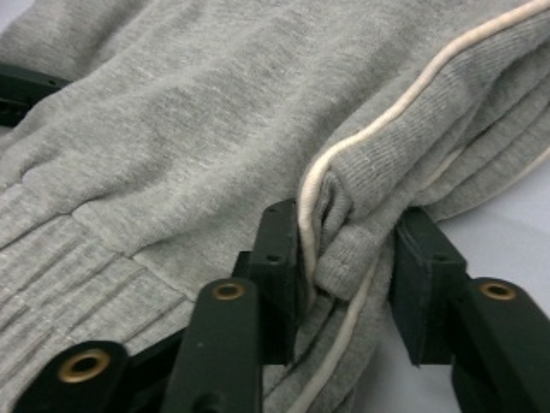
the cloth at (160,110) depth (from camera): 10.7 centimeters
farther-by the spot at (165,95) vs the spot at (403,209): 2.6 centimeters
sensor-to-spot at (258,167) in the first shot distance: 9.2 centimeters
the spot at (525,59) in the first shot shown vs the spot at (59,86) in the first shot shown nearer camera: the spot at (525,59) in the first shot shown
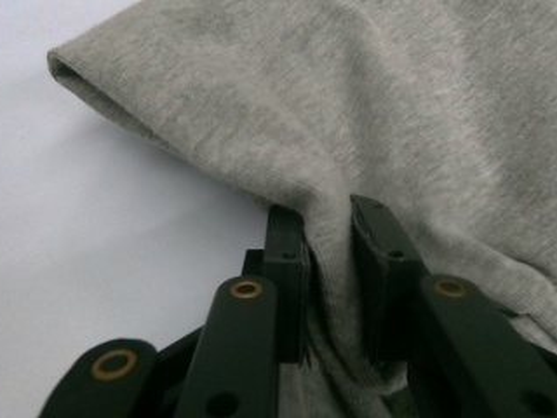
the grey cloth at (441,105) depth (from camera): 10.2 centimeters
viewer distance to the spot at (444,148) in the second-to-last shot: 8.3 centimeters
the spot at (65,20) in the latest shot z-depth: 13.2 centimeters
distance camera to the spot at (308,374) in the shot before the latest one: 7.7 centimeters
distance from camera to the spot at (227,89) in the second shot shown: 9.4 centimeters
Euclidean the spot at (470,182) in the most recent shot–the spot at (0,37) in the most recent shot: 15.4 centimeters
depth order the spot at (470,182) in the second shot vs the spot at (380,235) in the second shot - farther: the spot at (470,182) in the second shot
